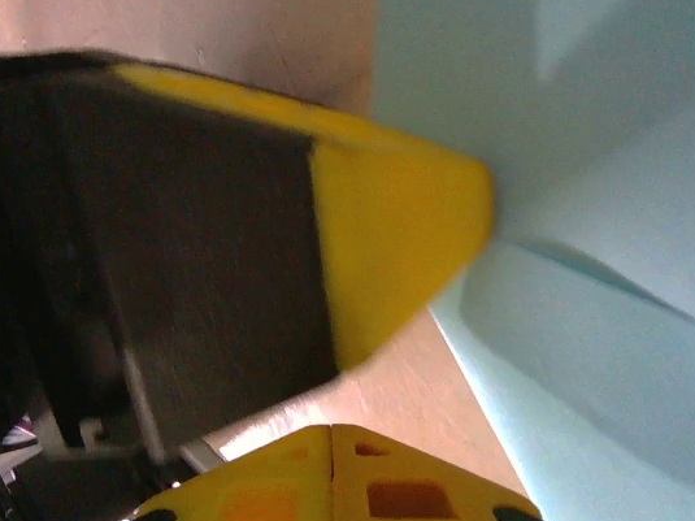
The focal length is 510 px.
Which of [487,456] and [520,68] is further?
[487,456]

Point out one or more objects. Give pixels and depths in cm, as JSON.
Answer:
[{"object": "paper", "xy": [616, 104], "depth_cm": 7.5}]

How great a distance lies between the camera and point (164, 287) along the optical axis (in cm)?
6.7

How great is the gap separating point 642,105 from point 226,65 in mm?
96

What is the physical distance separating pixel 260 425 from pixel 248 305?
0.14 m

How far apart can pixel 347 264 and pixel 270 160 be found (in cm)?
1.7

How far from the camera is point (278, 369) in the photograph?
73 millimetres

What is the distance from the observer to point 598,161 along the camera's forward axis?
3.11 inches

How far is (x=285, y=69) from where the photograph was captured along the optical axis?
11.6 centimetres

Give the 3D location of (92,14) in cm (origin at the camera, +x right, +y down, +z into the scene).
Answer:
(-8.6, -8.3, 16.7)

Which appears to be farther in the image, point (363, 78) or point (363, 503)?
point (363, 78)

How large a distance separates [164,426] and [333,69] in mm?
77

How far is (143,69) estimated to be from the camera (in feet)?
0.26

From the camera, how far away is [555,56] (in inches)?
3.06

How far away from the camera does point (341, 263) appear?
6.7cm

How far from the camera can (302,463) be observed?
7.5 cm

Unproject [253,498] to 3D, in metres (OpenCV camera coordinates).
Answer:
(-0.013, 0.034, 0.071)

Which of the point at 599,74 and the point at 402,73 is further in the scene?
the point at 402,73
